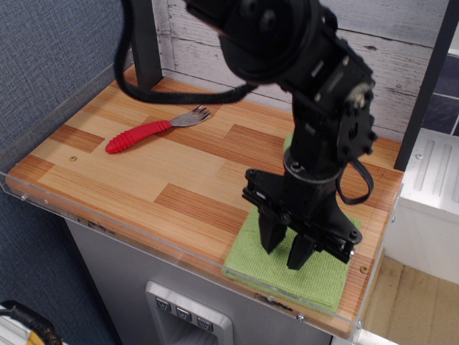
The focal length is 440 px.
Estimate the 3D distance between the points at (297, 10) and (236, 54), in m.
0.033
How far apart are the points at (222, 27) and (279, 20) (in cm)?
3.0
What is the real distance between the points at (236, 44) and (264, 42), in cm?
1.7
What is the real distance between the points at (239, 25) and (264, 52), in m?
0.021
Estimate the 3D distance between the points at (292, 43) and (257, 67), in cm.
1.9
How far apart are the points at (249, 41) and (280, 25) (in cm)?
1.8
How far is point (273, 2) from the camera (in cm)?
17.3
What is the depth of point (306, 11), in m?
0.184
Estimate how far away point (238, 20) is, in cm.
16.6
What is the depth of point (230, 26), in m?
0.166
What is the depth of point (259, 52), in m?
0.184
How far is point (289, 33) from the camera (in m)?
0.180
